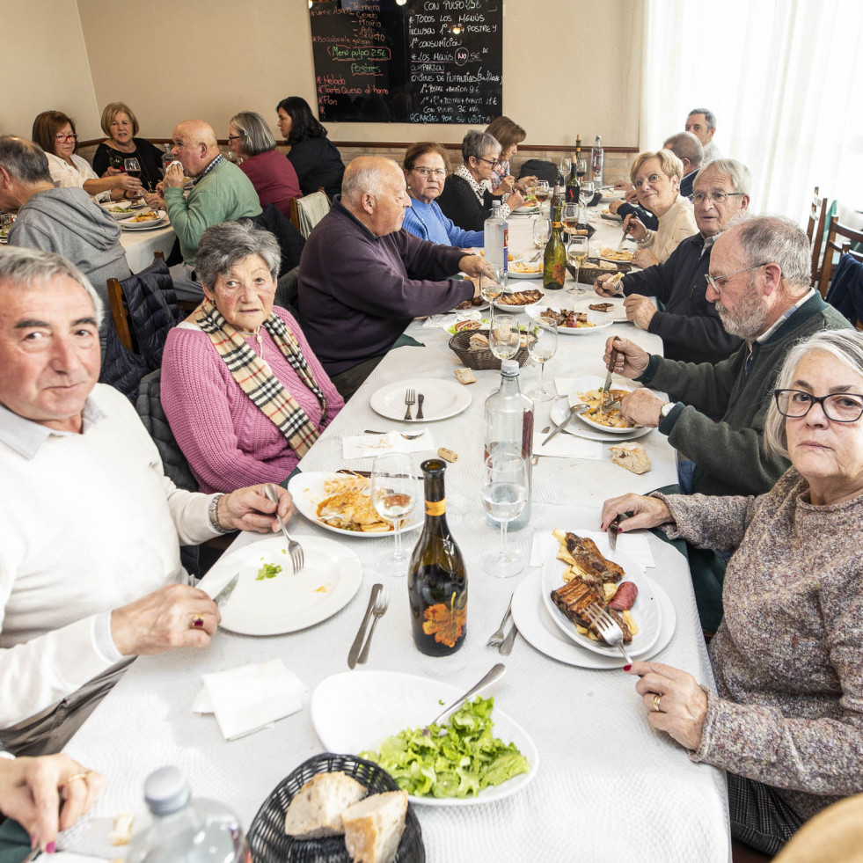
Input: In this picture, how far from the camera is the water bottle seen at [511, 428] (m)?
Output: About 1.863 m
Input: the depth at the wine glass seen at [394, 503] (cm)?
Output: About 146.4 cm
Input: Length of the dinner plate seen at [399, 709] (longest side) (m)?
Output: About 0.294 m
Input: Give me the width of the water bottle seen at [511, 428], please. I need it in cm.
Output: About 8.6 cm
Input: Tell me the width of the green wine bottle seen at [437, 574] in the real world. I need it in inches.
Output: About 3.0 in
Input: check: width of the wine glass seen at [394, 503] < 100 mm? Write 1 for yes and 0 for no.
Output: 1
